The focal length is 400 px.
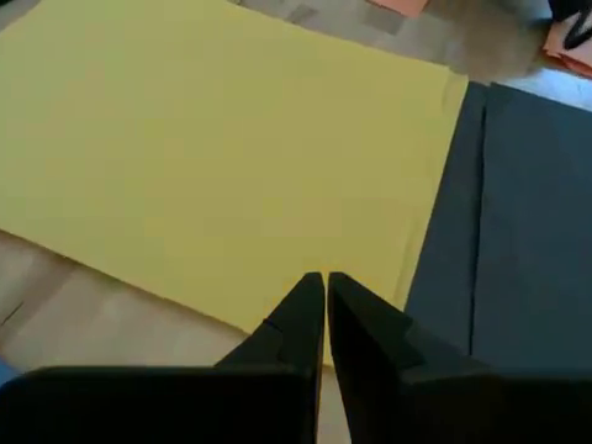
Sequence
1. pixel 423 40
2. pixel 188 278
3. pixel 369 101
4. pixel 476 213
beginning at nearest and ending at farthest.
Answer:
pixel 188 278
pixel 476 213
pixel 369 101
pixel 423 40

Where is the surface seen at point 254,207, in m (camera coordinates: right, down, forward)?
(-0.022, -0.007, 0.211)

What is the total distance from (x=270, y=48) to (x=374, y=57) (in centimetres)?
7.9

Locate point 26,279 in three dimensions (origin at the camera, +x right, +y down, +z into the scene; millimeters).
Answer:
(-121, 26, 174)

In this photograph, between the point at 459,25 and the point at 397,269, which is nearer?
the point at 397,269

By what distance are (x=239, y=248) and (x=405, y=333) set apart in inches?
5.29

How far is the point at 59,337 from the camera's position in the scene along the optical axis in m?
0.16

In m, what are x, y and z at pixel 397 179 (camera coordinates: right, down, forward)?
(0.059, -0.025, 0.235)

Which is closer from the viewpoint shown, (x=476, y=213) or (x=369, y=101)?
(x=476, y=213)

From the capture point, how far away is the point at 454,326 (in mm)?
185

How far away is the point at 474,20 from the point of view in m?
0.36

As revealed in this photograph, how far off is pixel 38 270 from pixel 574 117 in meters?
0.35

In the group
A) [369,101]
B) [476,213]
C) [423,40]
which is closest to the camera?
[476,213]

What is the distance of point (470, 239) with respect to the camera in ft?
0.71

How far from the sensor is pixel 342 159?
0.784 ft

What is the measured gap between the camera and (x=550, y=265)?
0.21 metres

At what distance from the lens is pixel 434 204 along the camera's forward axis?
227mm

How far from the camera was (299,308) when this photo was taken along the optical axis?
3.12 inches

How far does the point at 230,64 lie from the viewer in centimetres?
28.1

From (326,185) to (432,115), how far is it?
10.3cm

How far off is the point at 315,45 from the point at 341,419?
0.858 ft

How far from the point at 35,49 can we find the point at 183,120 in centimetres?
12.5
